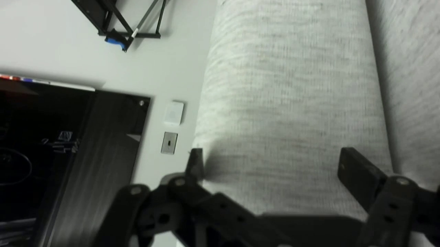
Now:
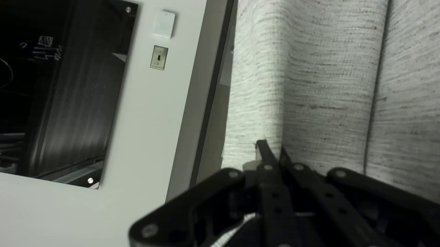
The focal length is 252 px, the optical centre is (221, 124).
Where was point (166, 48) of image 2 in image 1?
[176, 134]
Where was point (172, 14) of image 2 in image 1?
[181, 104]
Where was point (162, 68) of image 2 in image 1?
[172, 153]
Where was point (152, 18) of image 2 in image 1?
[163, 108]
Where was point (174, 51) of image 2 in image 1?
[183, 136]
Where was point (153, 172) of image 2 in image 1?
out of view
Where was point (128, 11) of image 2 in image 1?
[141, 104]
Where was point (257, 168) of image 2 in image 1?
on the gripper
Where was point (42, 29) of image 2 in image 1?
[64, 124]
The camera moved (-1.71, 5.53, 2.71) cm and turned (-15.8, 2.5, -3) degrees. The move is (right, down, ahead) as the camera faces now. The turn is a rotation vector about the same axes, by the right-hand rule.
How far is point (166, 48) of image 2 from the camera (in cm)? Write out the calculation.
Match in image 1: (176, 134)
Lens distortion: small
With the camera's turn undone = (176, 134) rotated by (15.8, -2.5, 3) degrees = (164, 60)
Parallax in y = 60 - 48 = 12 px
Pixels from centre = 60 - 124 = -64 px
Depth = (focal length × move down - pixels from centre × move ahead) / parallax = (252 × 5.53 - (-64) × 2.71) / 12 = (1393.56 - (-173.44)) / 12 = 1567 / 12 = 130.6 cm
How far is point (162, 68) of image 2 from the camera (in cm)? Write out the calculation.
Match in image 1: (172, 153)
Lens distortion: small
With the camera's turn undone = (172, 153) rotated by (15.8, -2.5, 3) degrees = (160, 80)
Parallax in y = 80 - 68 = 12 px
Pixels from centre = 80 - 124 = -44 px
Depth = (focal length × move down - pixels from centre × move ahead) / parallax = (252 × 5.53 - (-44) × 2.71) / 12 = (1393.56 - (-119.24)) / 12 = 1512.8 / 12 = 126.1 cm
